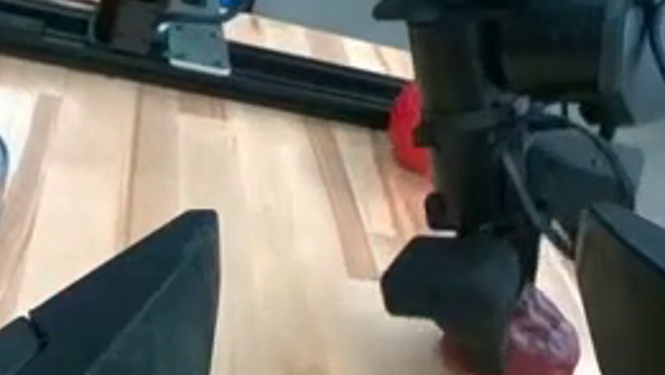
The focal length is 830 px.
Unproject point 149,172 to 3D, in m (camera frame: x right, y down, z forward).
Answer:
(-0.124, -0.011, 0.567)

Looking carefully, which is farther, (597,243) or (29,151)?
(29,151)

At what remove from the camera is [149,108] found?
63.5cm

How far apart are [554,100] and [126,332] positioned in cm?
35.1

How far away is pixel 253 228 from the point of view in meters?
0.554

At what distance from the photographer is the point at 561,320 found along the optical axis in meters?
0.495

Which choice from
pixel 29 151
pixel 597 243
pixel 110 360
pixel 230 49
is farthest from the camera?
pixel 230 49

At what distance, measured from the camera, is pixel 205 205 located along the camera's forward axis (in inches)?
21.95

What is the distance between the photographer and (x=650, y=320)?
89 millimetres

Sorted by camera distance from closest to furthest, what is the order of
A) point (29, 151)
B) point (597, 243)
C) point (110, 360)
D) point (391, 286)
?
point (110, 360) → point (597, 243) → point (391, 286) → point (29, 151)

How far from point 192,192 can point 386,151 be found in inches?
7.69

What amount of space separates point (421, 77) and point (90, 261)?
215 millimetres

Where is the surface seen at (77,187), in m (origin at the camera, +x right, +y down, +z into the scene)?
(-0.162, -0.001, 0.530)

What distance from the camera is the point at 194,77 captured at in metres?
0.670

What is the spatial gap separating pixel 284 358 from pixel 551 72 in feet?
0.699

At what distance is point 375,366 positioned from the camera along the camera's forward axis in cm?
48.5

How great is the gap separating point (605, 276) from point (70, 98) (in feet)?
1.848

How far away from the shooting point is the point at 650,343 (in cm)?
8.9

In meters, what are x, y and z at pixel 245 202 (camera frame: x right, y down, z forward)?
(-0.059, 0.010, 0.575)

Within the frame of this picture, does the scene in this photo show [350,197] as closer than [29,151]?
No

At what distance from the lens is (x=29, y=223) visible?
49.0cm

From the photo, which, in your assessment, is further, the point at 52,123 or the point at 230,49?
the point at 230,49

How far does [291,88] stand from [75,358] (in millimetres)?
641
